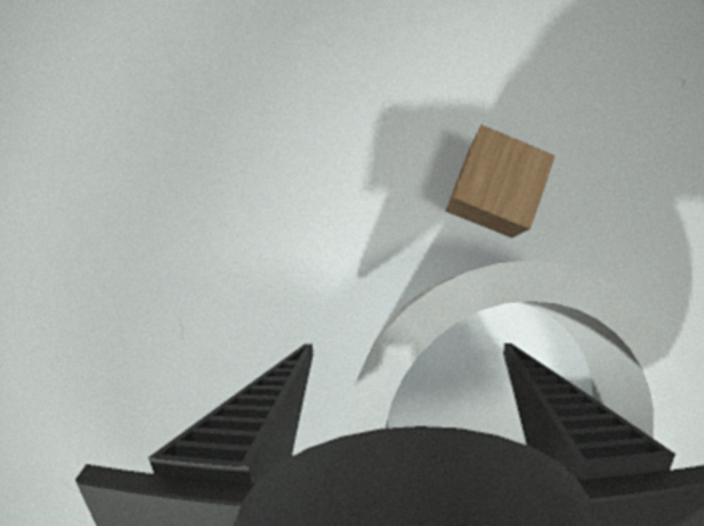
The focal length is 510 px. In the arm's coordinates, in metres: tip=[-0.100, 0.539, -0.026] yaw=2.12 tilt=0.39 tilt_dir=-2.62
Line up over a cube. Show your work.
Cube: pixel (500, 182)
Going straight down, the gripper lands at: (406, 342)
Error right in the picture: about 0.029 m
Error up in the picture: about 0.051 m
Picture right, in the arm's axes = (cos(yaw), sin(yaw)) = (cos(2.12), sin(2.12)) = (-0.522, 0.853)
Picture up, in the arm's axes = (-sin(yaw), cos(yaw)) = (-0.853, -0.522)
Move = error right * picture right + error up * picture up = 0.029 * (-0.522, 0.853) + 0.051 * (-0.853, -0.522) = (-0.059, -0.002) m
Target = tip + move = (-0.100, 0.539) + (-0.059, -0.002) = (-0.159, 0.537) m
Distance to move = sqrt((-0.059)^2 + (-0.002)^2) = 0.059 m
Lined up already (within 0.02 m)? 0.059 >= 0.02, so no
